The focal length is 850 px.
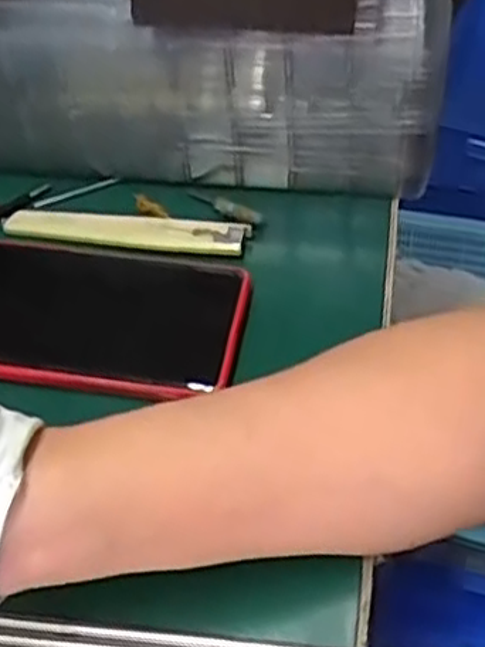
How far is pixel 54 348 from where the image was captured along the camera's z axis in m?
0.575

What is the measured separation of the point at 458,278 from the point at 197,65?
501 mm

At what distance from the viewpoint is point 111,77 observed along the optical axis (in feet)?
1.352

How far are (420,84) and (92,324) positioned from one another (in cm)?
28.6

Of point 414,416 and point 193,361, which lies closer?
point 414,416

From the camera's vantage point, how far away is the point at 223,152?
1.441ft

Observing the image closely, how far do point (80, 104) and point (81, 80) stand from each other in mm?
13

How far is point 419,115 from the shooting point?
0.409 metres

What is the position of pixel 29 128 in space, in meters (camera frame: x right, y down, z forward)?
(-0.109, -0.100, 0.437)

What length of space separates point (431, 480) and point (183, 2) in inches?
9.00

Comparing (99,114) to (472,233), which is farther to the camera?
(472,233)

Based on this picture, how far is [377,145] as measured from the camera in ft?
1.386

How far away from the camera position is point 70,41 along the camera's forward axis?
403 mm

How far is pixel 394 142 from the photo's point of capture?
1.379ft

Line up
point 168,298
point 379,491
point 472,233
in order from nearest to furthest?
point 379,491
point 168,298
point 472,233

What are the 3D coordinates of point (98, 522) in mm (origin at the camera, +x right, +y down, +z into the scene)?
(-44, 61, 263)

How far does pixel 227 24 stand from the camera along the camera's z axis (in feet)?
1.255

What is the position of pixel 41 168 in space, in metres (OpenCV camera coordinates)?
(-0.108, -0.083, 0.459)

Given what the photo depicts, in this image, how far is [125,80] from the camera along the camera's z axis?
1.354ft

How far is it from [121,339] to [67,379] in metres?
0.216

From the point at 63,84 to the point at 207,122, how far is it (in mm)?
73

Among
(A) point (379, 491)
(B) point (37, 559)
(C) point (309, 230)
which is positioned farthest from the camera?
(C) point (309, 230)

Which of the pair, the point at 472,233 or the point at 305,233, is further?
the point at 472,233
